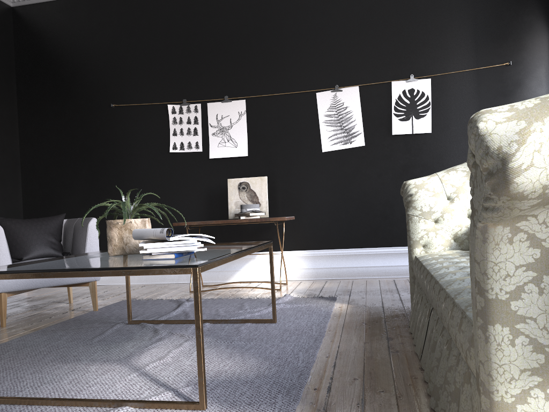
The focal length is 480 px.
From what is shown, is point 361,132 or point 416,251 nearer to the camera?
point 416,251

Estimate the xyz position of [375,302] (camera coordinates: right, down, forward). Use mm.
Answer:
(799, 694, 3779)

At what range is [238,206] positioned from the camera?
16.8 ft

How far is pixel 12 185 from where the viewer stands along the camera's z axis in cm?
582

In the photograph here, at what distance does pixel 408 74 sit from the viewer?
5060 millimetres

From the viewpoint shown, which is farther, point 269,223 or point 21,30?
point 21,30

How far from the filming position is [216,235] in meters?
5.49

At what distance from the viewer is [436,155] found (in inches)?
197

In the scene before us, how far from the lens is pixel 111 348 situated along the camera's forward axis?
2.79m

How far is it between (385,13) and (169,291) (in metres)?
3.75

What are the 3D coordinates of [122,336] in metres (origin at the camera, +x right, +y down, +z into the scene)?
(-0.98, 0.78, 3.08)

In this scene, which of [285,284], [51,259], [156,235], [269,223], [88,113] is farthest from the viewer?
[88,113]

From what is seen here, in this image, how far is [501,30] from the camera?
488cm

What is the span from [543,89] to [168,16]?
4.17 metres

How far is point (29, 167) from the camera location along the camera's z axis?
5.96 m

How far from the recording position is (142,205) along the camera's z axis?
2483 millimetres

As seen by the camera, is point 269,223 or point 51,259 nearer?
point 51,259

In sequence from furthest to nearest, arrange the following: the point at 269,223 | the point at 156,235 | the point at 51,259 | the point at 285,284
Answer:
1. the point at 269,223
2. the point at 285,284
3. the point at 51,259
4. the point at 156,235

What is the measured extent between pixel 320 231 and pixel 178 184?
1750 millimetres

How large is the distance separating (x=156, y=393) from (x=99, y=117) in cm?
451

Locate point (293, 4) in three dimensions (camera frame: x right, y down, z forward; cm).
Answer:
(21, -235, 529)

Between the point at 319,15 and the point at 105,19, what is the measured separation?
2586 mm

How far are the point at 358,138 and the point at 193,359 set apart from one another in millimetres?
3383
